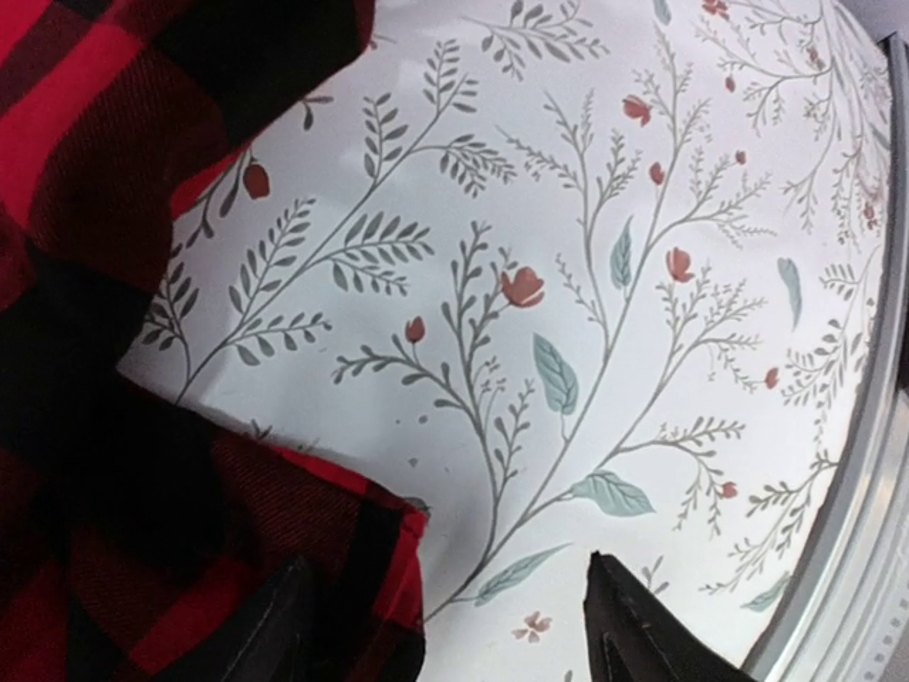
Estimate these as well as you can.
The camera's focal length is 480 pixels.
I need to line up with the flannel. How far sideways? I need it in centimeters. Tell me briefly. 7.4 centimetres to the left, roughly.
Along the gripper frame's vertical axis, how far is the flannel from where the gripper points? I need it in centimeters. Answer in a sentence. You need 0.5 centimetres up.
